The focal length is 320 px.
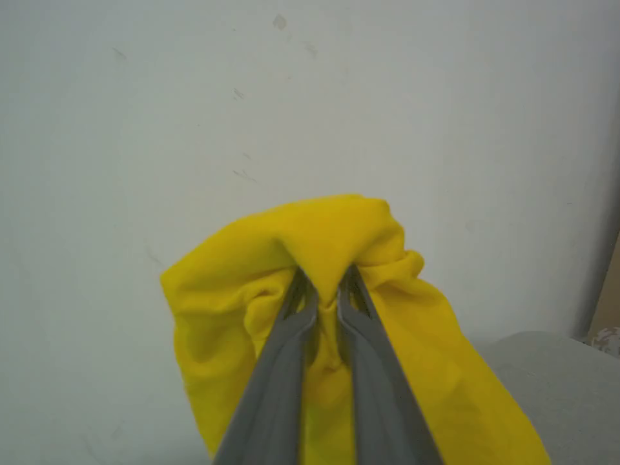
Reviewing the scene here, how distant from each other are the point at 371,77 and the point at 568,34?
46.9cm

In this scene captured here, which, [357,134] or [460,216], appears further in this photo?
[460,216]

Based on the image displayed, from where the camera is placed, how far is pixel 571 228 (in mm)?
748

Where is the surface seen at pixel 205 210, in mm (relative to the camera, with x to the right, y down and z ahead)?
(-129, -26, 409)

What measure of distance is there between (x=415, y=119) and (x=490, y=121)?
0.560 feet

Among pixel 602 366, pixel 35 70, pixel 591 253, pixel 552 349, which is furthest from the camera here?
pixel 591 253

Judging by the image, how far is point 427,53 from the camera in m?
0.461

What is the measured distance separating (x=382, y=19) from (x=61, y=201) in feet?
1.476

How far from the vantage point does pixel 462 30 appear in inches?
18.59

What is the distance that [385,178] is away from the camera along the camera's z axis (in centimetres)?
49.3

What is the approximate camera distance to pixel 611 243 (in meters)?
0.815

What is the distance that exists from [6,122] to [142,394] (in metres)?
0.357

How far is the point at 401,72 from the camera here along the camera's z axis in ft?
1.490

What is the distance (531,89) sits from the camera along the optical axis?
560mm

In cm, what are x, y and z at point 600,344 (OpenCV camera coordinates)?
(82.0, 32.0, 82.4)

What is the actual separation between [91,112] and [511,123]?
0.649 meters

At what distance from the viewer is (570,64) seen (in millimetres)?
585

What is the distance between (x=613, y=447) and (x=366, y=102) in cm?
53.6

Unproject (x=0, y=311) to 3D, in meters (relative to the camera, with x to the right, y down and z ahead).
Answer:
(-0.334, 0.085, 0.360)

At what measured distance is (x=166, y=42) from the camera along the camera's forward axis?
345 millimetres

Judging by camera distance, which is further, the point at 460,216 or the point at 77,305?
the point at 460,216

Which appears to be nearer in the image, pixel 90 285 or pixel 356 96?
pixel 90 285

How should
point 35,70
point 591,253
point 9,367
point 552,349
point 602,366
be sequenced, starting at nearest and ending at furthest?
point 35,70 → point 9,367 → point 602,366 → point 552,349 → point 591,253
